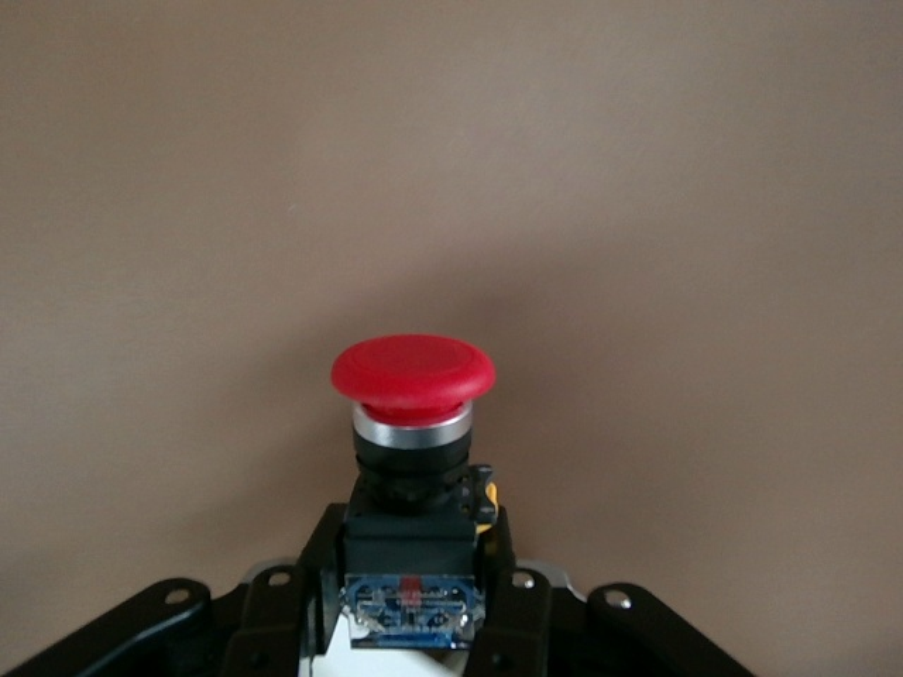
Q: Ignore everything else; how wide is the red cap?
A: 37 mm
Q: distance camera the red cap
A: 121 mm
